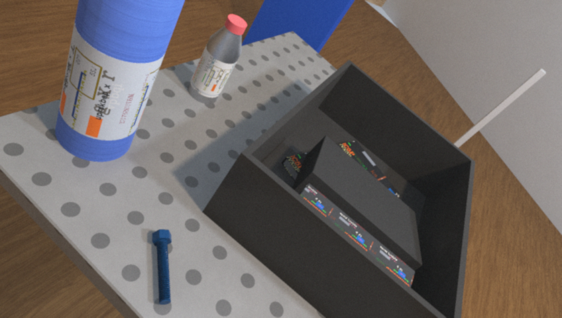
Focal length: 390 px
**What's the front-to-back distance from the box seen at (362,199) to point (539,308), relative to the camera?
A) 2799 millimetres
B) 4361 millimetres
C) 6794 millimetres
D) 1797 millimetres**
D)

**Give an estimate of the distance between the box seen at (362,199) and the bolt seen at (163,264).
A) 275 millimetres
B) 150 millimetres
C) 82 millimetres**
A)

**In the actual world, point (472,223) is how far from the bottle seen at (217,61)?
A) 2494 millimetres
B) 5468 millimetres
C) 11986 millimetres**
A)

